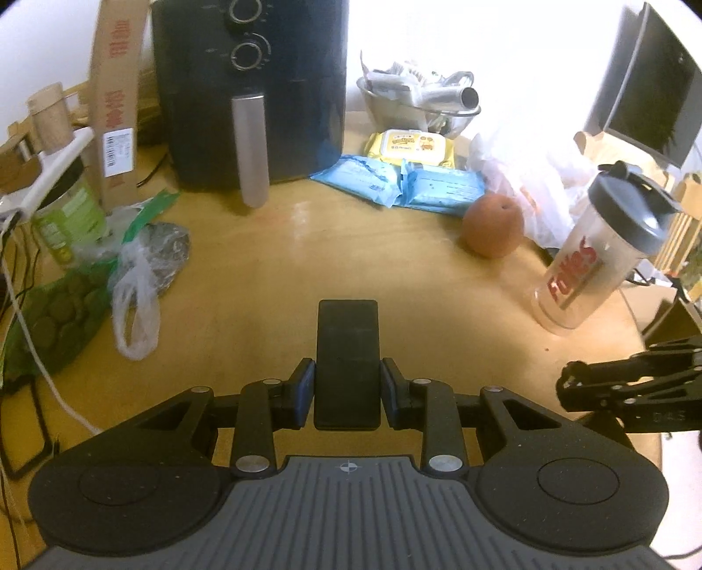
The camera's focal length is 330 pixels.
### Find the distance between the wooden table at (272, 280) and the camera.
~329 millimeters.

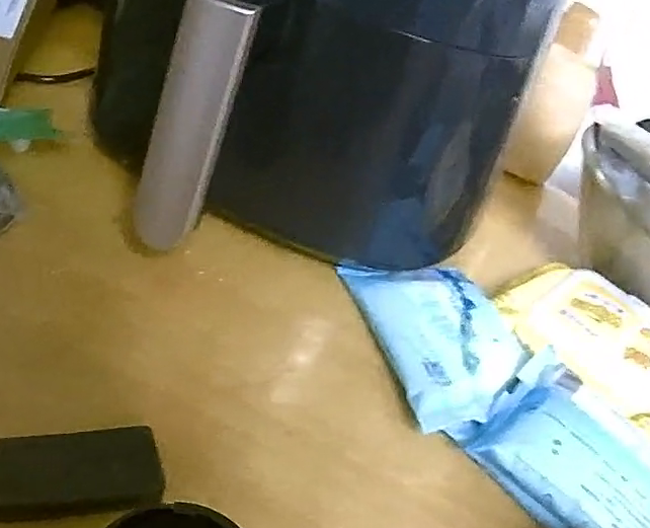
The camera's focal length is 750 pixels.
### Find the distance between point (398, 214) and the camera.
~427 millimeters.

